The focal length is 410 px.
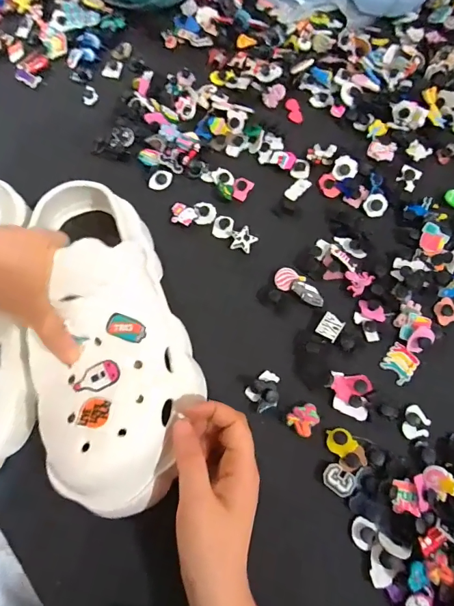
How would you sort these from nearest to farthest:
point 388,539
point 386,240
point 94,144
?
point 388,539
point 386,240
point 94,144

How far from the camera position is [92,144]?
465mm

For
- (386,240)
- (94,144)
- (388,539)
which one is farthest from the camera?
(94,144)

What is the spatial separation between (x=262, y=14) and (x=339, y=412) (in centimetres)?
50.6

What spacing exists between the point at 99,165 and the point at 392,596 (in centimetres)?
48.6

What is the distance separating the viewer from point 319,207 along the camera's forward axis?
0.435m

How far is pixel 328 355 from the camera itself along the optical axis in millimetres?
373

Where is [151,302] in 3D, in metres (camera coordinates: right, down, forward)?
(-0.060, 0.000, 0.322)

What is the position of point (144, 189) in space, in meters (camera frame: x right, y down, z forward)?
(-0.090, -0.124, 0.443)

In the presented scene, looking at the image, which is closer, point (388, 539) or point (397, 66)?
point (388, 539)

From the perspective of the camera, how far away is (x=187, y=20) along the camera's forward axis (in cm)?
53.6

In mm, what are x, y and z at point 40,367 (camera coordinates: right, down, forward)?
(-141, 49, 307)

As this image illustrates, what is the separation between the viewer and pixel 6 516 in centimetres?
32.7

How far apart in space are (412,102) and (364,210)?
0.148 meters

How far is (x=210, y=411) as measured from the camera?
301 millimetres

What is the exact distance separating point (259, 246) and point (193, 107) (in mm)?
196

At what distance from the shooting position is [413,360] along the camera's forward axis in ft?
1.214

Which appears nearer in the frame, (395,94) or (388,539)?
(388,539)

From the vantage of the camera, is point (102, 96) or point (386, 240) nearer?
point (386, 240)

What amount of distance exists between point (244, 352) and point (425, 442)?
0.172 metres

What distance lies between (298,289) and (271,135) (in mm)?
194

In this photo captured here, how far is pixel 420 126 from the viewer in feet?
1.504

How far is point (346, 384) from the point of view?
36.1cm
